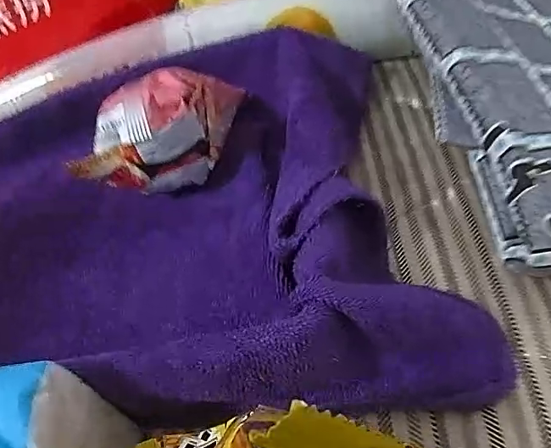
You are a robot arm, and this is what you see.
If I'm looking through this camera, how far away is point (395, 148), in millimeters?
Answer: Roughly 239 millimeters from the viewpoint.
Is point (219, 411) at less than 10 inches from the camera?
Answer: Yes.
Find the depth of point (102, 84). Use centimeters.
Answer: Maybe 29.6 centimeters.
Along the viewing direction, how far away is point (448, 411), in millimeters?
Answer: 143 millimeters from the camera.
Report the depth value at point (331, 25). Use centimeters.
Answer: That's 27.8 centimeters.
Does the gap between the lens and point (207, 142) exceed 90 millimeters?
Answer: Yes.
